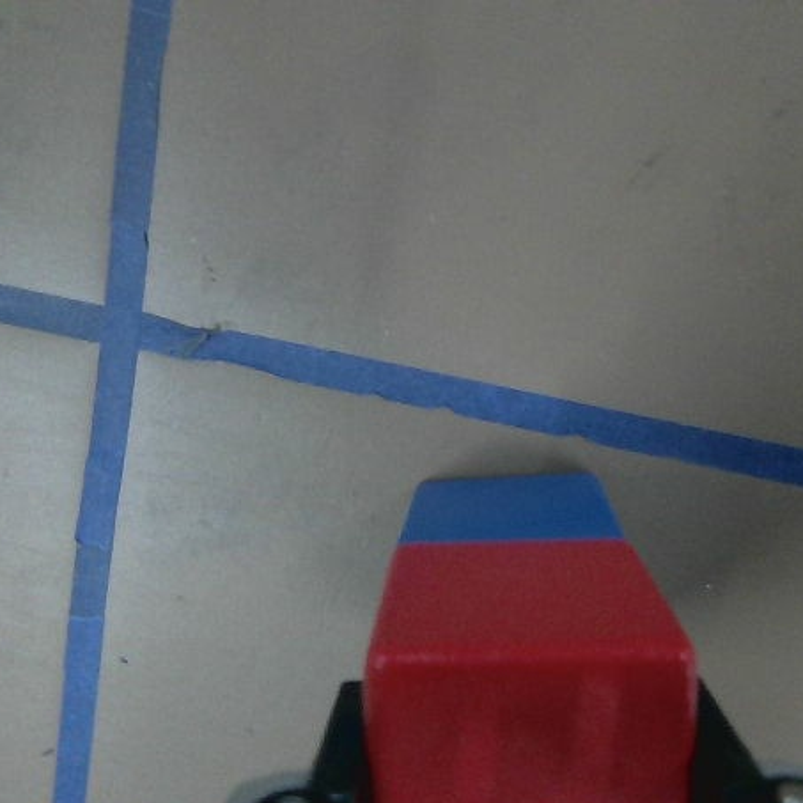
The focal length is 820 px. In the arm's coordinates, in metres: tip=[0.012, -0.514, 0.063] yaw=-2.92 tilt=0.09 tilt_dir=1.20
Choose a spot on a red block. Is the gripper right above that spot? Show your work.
Red block: at (536, 683)
Where the gripper would land: (519, 727)
Offset right in the image ≈ 0.002 m
Offset up in the image ≈ 0.027 m
Image right, in the arm's axes = (cos(yaw), sin(yaw)) = (cos(-2.92), sin(-2.92)) = (-0.976, -0.220)
Image up, in the arm's axes = (-sin(yaw), cos(yaw)) = (0.220, -0.976)
Move = offset right × image right + offset up × image up = 0.002 × (-0.976, -0.220) + 0.027 × (0.220, -0.976) = (0.004, -0.027) m
New position = tip + move = (0.012, -0.514) + (0.004, -0.027) = (0.016, -0.541) m
Length of the move = √(0.004² + (-0.027)²) = 0.027 m
Lined up (within 0.02 m)? 0.027 ≥ 0.02, so no
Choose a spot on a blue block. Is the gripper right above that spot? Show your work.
Blue block: at (509, 509)
Where the gripper would land: (519, 727)
Offset right in the image ≈ -0.001 m
Offset up in the image ≈ 0.035 m
Image right, in the arm's axes = (cos(yaw), sin(yaw)) = (cos(-2.92), sin(-2.92)) = (-0.976, -0.220)
Image up, in the arm's axes = (-sin(yaw), cos(yaw)) = (0.220, -0.976)
Move = offset right × image right + offset up × image up = -0.001 × (-0.976, -0.220) + 0.035 × (0.220, -0.976) = (0.009, -0.034) m
New position = tip + move = (0.012, -0.514) + (0.009, -0.034) = (0.021, -0.548) m
Length of the move = √(0.009² + (-0.034)²) = 0.035 m
Lined up (within 0.02 m)? 0.035 ≥ 0.02, so no
